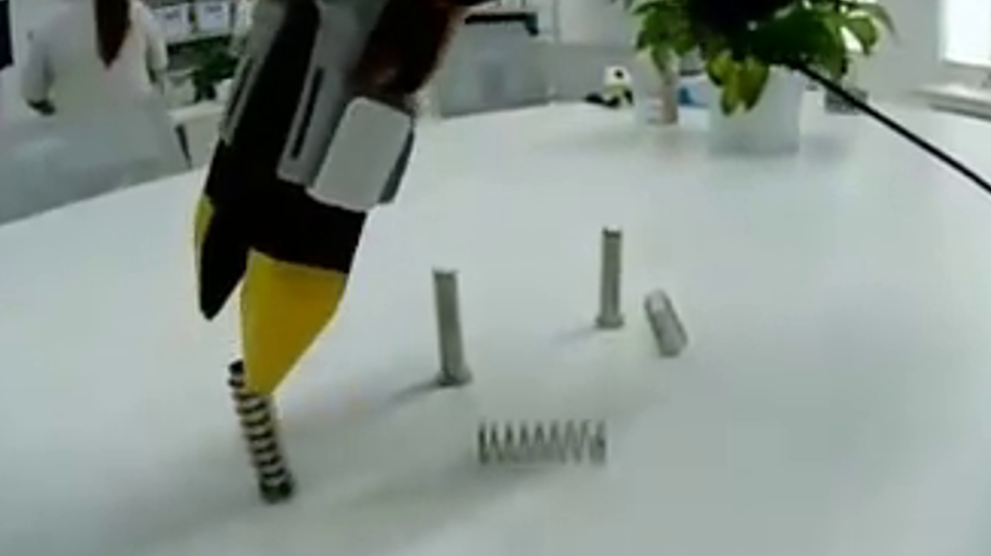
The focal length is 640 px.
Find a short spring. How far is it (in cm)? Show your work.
Position in the image: (509, 442)
Edge pixels: (478, 442), (606, 442)
Apparent size = 606 - 478 = 128 px
Actual size: about 5.4 cm
Depth = focal length * actual size / apparent size = 640 * 5.4 / 128 = 27.0 cm
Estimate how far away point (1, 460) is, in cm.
24.5
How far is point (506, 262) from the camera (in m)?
0.47
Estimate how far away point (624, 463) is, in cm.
25.1
